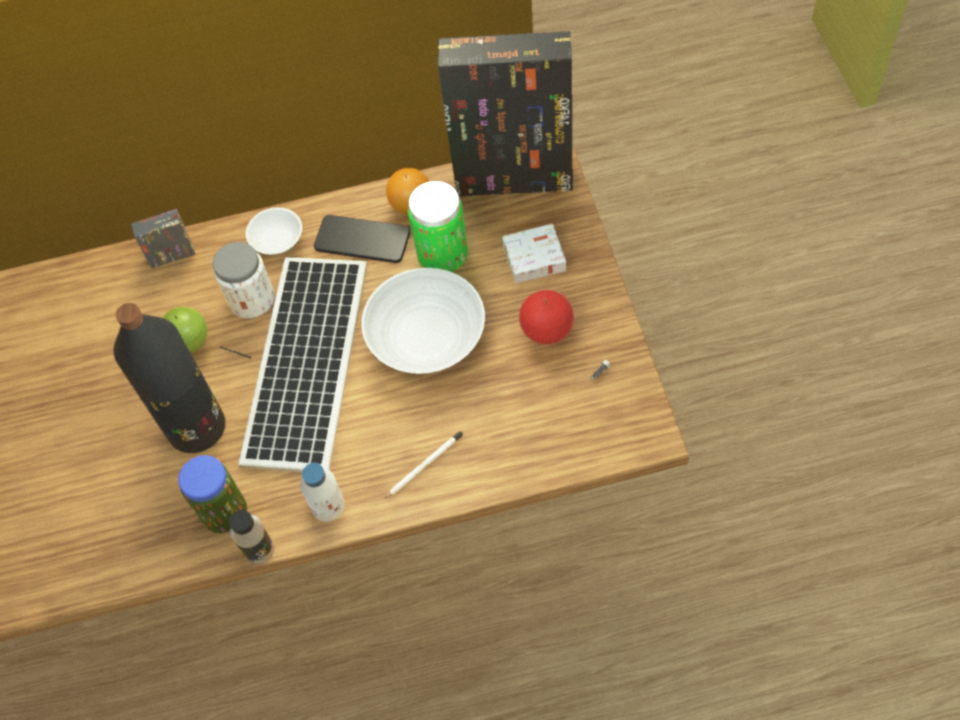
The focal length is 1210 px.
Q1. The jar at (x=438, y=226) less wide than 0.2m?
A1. Yes.

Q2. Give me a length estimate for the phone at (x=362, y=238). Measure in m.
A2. 0.14

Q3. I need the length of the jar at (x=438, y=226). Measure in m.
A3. 0.14

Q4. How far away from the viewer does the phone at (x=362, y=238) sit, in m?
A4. 1.90

